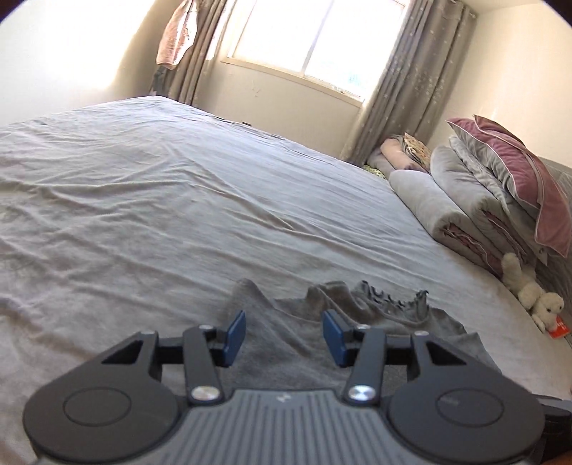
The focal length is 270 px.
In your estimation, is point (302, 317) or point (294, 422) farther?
point (302, 317)

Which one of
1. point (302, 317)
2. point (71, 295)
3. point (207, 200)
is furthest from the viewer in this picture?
point (207, 200)

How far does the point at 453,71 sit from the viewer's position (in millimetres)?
1773

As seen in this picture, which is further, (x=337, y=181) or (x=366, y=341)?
(x=337, y=181)

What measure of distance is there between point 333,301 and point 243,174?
0.416 m

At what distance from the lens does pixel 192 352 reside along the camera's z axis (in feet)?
0.263

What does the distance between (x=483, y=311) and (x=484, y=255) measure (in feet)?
1.358

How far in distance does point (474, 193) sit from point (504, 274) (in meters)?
0.304

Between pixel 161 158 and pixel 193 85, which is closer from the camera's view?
pixel 161 158

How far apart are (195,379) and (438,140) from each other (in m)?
2.735

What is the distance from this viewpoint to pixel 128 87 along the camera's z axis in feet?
5.427

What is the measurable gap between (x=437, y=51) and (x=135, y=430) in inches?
117.11

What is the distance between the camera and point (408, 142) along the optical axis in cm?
185.7

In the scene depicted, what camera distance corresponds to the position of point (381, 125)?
2104mm

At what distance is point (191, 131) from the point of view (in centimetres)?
83.1

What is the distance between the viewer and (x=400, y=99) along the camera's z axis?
6.557ft

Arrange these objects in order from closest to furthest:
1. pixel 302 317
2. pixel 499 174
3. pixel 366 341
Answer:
pixel 366 341 < pixel 302 317 < pixel 499 174

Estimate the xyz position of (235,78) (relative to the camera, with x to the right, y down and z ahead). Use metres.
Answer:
(-0.443, -1.592, 2.051)

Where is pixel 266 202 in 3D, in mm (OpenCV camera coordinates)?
(-34, -95, 507)

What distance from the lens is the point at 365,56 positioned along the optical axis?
198.5 cm

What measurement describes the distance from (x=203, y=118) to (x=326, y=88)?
1.507 meters

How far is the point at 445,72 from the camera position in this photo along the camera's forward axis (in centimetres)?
179.0

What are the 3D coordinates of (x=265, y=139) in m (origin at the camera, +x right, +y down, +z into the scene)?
(-0.084, -0.515, 1.148)
